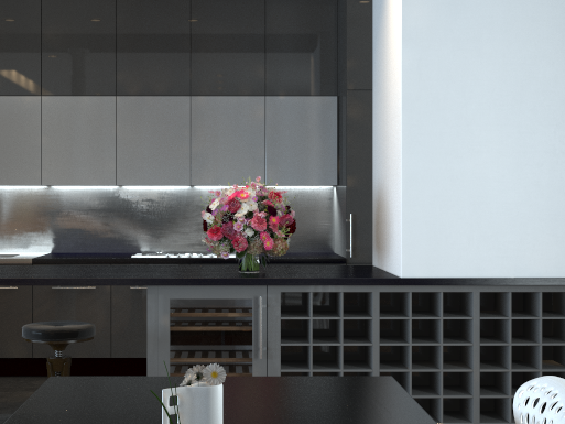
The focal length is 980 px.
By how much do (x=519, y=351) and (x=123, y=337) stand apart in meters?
3.10

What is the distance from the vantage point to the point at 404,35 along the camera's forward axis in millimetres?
5206

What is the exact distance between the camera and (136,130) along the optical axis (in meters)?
7.78

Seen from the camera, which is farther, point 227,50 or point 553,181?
point 227,50

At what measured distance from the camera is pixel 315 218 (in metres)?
8.25

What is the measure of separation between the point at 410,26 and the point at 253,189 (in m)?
1.22

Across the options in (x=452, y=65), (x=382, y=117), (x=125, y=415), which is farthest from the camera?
(x=382, y=117)

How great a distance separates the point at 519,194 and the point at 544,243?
11.6 inches

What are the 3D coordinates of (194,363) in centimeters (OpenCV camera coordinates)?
(-47, 81, 521)

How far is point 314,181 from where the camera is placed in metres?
7.87

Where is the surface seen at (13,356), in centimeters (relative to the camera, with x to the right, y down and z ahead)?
(-204, 110, 733)

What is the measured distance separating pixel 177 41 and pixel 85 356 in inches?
102

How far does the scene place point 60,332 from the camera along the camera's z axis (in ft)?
16.1

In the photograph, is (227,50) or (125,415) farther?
(227,50)

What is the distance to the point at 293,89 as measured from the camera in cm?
785

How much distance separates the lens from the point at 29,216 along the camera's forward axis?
8.10 m

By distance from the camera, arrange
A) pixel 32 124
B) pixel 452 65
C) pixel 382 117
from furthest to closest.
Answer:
pixel 32 124
pixel 382 117
pixel 452 65

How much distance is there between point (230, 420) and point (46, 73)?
5.56m

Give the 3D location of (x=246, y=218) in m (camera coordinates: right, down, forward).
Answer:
(-0.20, 0.04, 5.42)

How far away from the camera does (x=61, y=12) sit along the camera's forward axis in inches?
304

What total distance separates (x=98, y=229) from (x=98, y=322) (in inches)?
41.2

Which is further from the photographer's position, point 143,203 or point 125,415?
point 143,203

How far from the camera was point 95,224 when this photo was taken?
26.7 ft
